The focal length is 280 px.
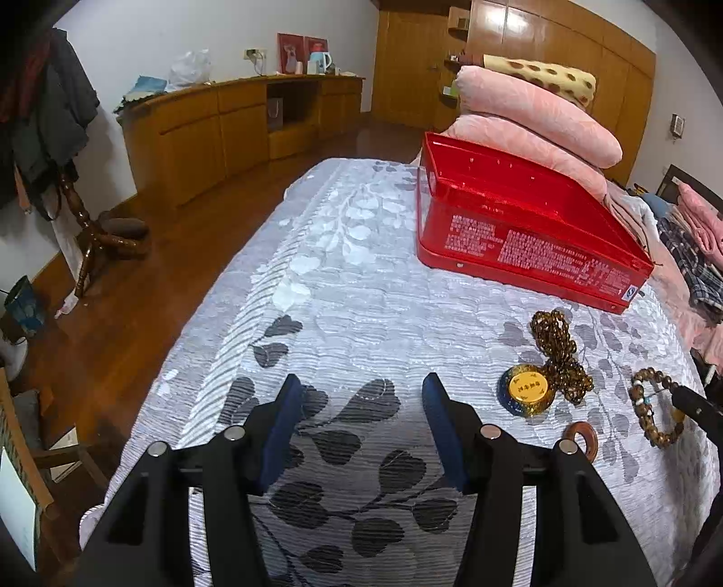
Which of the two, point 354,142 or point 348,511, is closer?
point 348,511

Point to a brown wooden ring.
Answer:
(583, 440)

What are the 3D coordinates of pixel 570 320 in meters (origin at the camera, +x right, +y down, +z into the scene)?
(0.178, 0.011, 0.187)

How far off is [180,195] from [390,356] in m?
1.50

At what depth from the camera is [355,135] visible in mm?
2394

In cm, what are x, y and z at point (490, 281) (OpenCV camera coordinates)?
(10.5, -2.1, 20.9)

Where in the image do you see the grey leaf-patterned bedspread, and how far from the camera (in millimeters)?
(362, 289), 189 millimeters

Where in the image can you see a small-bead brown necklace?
(558,352)

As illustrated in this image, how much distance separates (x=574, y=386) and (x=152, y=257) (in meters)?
1.43

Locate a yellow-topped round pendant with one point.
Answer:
(527, 391)

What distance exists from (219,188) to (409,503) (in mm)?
1740

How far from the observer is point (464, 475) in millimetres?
58

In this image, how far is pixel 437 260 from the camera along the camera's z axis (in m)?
0.21

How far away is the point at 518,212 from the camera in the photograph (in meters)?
0.16

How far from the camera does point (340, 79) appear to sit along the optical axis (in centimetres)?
179.3

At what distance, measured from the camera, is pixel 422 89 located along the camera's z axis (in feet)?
9.08

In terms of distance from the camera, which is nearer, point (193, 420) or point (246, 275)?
point (193, 420)

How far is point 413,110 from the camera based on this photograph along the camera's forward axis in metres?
3.04

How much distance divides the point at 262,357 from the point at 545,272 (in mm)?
218

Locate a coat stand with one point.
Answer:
(86, 217)

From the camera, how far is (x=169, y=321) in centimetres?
78.6

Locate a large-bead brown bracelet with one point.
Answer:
[655,407]
